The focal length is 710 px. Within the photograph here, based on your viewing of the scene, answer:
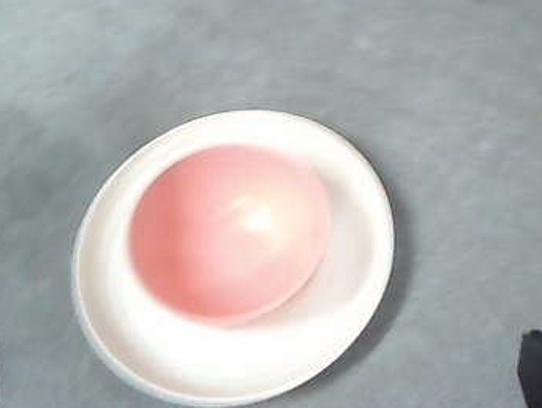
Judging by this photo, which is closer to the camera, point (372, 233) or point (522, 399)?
point (522, 399)

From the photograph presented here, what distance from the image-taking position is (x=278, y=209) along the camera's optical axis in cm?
44.1

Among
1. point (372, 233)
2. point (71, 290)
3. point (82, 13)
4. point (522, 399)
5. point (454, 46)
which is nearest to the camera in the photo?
point (522, 399)

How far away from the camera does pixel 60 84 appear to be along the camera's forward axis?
56.9cm

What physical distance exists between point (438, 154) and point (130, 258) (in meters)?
0.214

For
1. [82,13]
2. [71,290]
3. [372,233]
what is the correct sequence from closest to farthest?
[372,233]
[71,290]
[82,13]

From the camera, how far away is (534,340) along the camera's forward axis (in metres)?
0.119

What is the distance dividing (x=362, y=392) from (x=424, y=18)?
0.946 feet

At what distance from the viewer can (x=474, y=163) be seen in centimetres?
46.7

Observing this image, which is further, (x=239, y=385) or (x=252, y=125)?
(x=252, y=125)

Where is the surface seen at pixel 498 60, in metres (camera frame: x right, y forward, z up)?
(0.161, 0.506, 0.101)

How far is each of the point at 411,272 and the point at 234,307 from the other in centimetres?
11.0

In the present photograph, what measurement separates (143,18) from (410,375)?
36.5 centimetres

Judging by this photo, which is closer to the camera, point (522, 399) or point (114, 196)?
point (522, 399)

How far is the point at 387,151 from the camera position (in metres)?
0.485

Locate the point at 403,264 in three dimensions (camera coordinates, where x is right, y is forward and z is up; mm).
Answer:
(81, 439, -37)

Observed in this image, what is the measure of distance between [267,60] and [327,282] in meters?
0.197

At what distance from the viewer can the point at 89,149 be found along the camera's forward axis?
0.531 m

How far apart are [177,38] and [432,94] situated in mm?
210

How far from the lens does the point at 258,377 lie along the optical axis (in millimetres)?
408

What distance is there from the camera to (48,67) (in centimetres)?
58.1

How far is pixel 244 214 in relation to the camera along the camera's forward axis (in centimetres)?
45.3

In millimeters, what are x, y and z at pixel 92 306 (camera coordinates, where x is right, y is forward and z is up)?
(-113, 450, -64)
